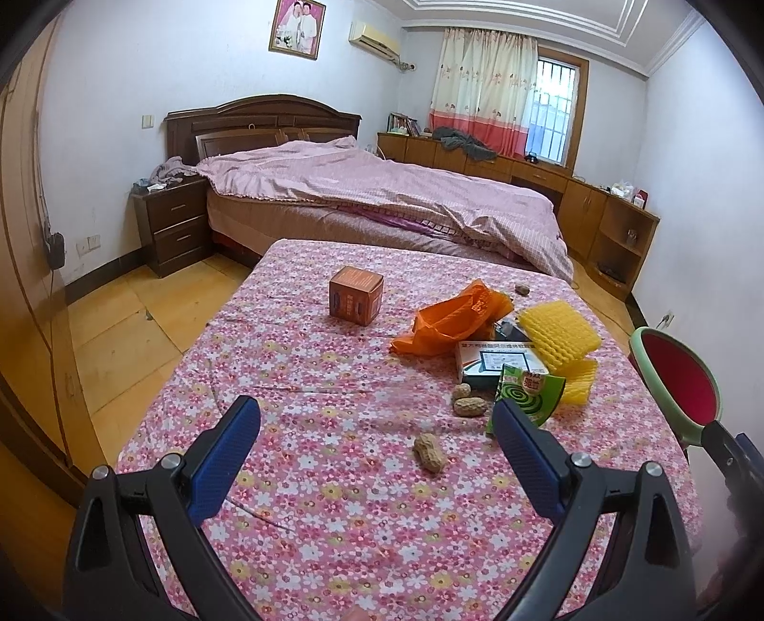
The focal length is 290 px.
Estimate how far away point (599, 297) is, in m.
1.844
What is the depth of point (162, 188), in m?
1.173
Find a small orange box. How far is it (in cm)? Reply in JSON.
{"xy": [354, 290], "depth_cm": 30.2}
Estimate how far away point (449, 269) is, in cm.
46.6
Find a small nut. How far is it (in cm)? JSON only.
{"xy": [473, 406], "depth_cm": 22.5}
